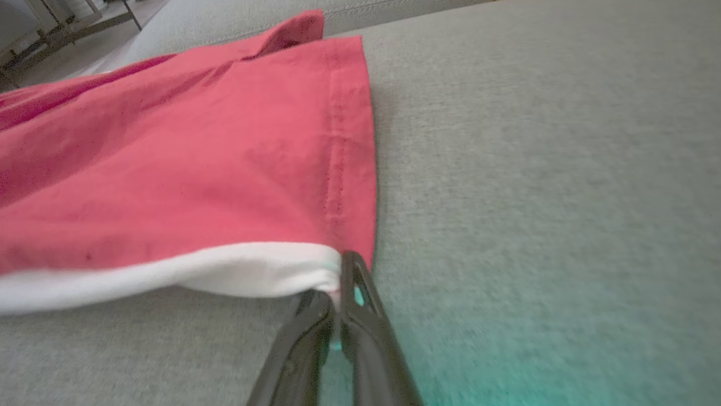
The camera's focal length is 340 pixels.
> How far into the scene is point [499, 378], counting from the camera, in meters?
0.086 meters
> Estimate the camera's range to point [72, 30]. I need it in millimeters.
2341 millimeters
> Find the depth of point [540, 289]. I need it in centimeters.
9.9 centimeters
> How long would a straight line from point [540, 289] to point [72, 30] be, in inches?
131.1 inches
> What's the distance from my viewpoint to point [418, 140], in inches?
6.0 inches
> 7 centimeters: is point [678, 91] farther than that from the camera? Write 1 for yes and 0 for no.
1
